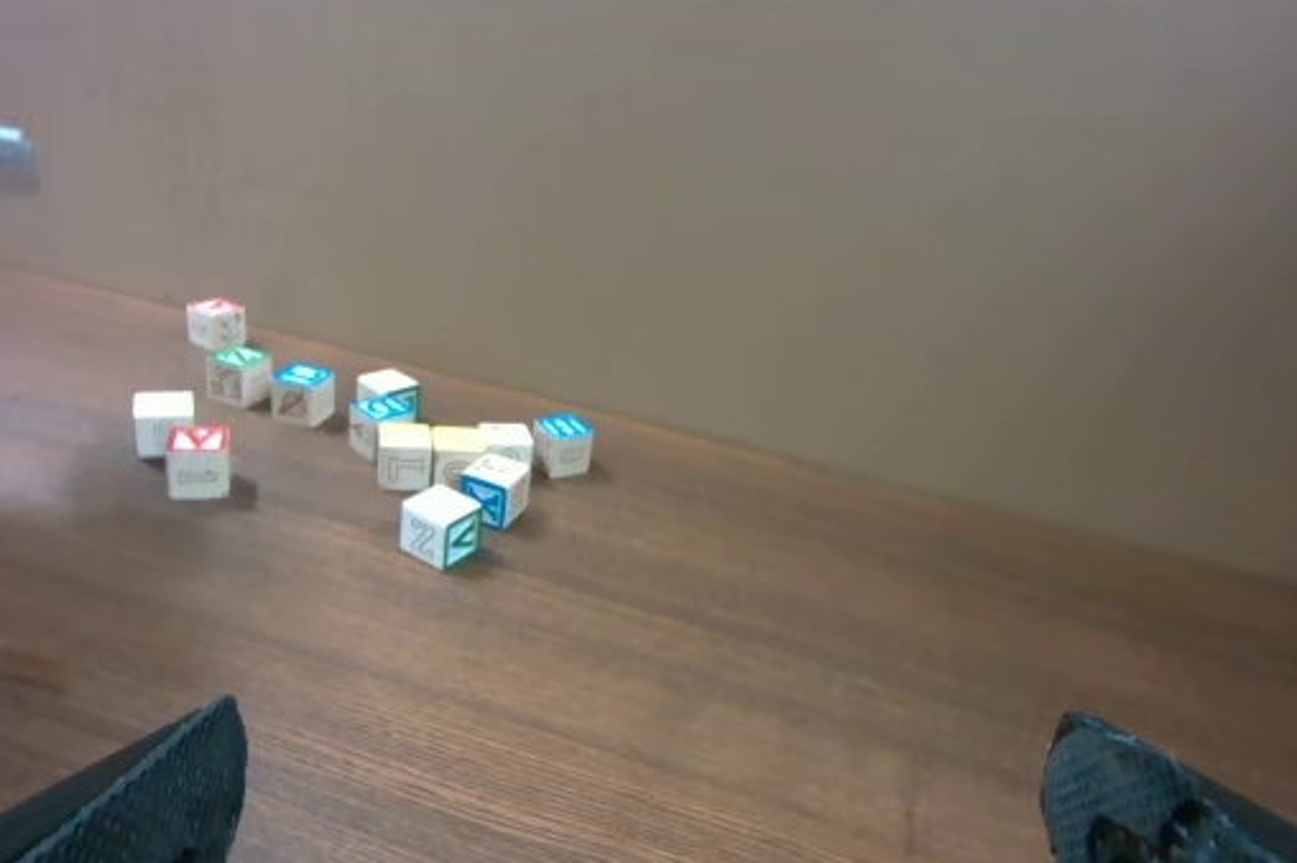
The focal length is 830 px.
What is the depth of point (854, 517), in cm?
57.1
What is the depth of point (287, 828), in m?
0.284
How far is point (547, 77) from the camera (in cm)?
56.9
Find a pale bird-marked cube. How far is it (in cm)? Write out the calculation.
Location: (440, 522)
Edges: (441, 486), (441, 568)
Size in pixels = 568 - 486 = 82 px
True size ~ 4.3 cm
Distance = focal length * true size / size in pixels = 830 * 4.3 / 82 = 43.5 cm
